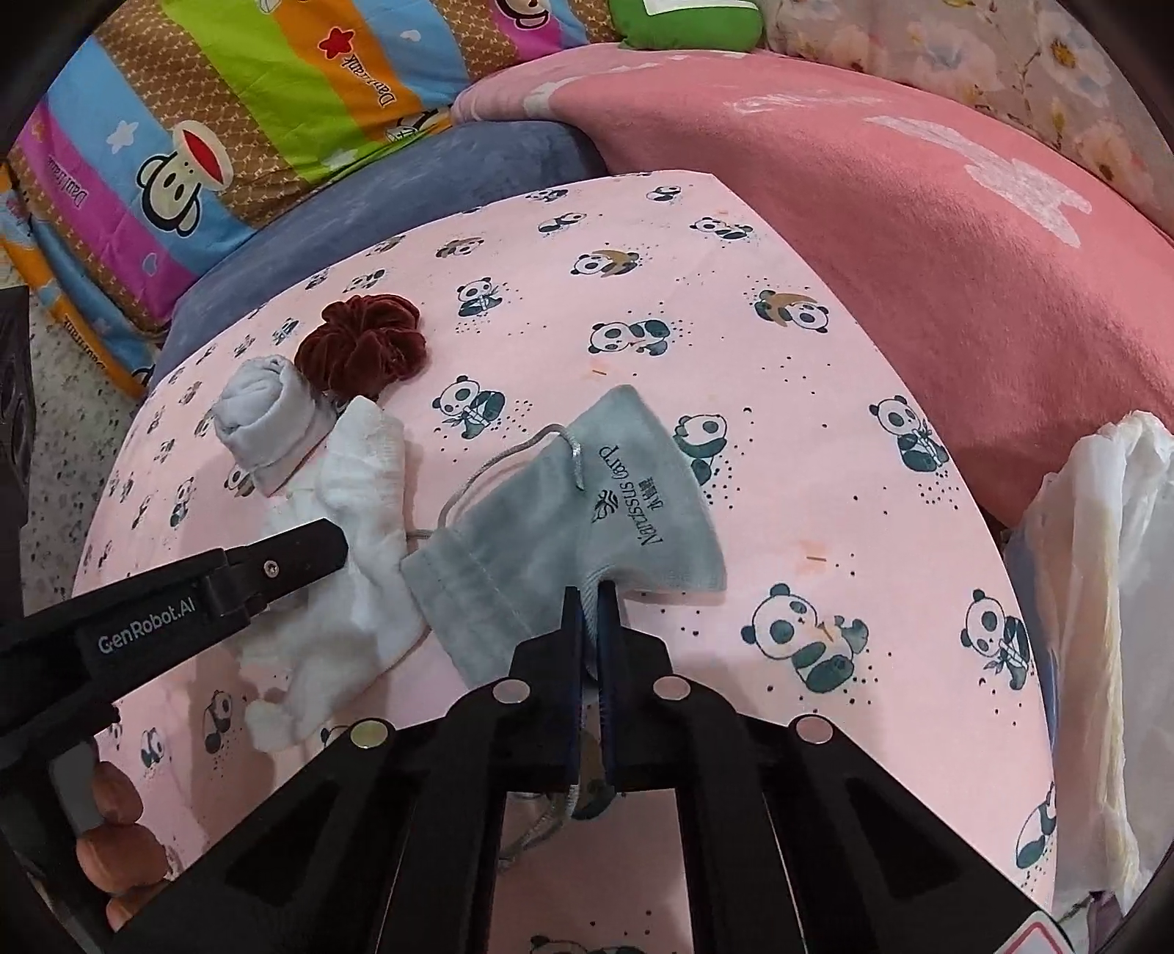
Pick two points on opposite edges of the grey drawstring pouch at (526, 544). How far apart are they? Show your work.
Real span ≈ 9.4 cm
Edges: (411, 590), (696, 479)
Apparent span = √((696 − 411)² + (590 − 479)²) = 306 px
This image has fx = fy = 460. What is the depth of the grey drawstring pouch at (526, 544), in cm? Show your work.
Distance from the camera = focal length × real span / apparent span = 460 × 9.4 / 306 = 14.1 cm
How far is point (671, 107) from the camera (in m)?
0.323
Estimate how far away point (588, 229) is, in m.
0.244
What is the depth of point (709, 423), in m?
0.152
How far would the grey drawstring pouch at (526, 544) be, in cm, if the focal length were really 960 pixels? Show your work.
Distance from the camera = focal length × real span / apparent span = 960 × 9.4 / 306 = 29.5 cm
